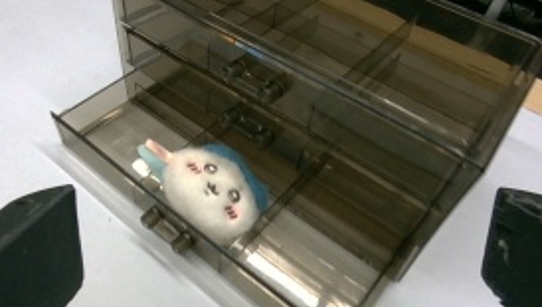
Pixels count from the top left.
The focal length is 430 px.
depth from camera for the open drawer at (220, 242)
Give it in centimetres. 23.6 centimetres or so.
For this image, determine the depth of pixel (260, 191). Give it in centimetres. I'd say 25.9 centimetres.
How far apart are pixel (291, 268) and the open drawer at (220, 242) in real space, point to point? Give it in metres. Approximately 0.047 metres.
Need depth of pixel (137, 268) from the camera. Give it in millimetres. 240 millimetres or so.
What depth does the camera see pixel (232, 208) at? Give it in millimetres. The camera is 238 millimetres from pixel (232, 208).
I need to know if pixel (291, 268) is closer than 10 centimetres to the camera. no
